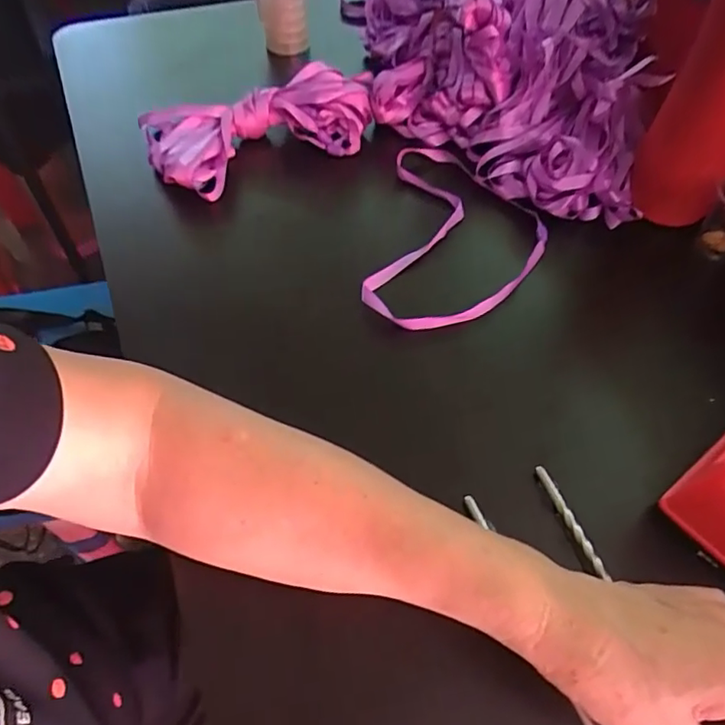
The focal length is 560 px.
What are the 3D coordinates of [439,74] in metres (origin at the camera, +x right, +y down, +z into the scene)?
(0.076, -0.281, 0.577)

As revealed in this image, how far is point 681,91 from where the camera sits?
43.3cm

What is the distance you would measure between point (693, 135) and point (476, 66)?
194mm

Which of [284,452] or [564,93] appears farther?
[564,93]

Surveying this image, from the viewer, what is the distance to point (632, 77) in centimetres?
50.0

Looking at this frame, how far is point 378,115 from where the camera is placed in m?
0.555

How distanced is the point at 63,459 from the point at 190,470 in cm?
5.4

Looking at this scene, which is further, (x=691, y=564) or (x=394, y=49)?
(x=394, y=49)

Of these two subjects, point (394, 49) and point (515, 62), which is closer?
point (515, 62)

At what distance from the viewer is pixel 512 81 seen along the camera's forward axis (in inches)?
20.82

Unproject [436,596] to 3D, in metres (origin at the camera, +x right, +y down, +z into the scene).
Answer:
(0.034, 0.107, 0.248)

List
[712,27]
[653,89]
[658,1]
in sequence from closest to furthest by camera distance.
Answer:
1. [712,27]
2. [653,89]
3. [658,1]

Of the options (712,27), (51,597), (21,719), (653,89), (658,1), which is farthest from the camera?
(658,1)

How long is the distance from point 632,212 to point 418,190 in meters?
0.182

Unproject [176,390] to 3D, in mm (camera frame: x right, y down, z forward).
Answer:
(-97, 16, 296)

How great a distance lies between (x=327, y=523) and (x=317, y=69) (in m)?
0.432

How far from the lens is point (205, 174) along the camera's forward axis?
1.606 ft

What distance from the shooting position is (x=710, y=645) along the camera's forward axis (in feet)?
0.730

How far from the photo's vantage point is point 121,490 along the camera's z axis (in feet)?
0.899

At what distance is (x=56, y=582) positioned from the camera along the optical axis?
0.454m

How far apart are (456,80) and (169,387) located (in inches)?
16.44

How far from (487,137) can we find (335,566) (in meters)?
0.414

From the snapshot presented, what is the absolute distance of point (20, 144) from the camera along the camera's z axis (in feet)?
4.180
